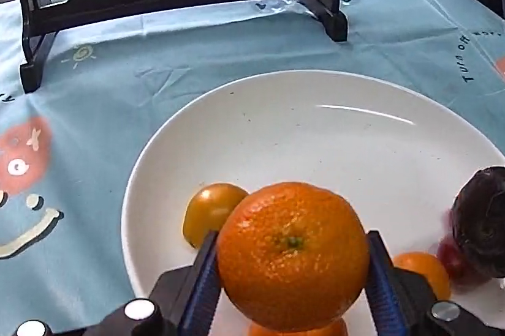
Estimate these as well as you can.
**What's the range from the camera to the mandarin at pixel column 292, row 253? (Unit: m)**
0.09 m.

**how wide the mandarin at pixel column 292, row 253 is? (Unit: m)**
0.04 m.

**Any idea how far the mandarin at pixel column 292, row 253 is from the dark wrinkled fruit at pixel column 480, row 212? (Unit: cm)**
9 cm.

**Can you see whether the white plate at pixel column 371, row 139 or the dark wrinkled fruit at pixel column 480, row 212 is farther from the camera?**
The white plate.

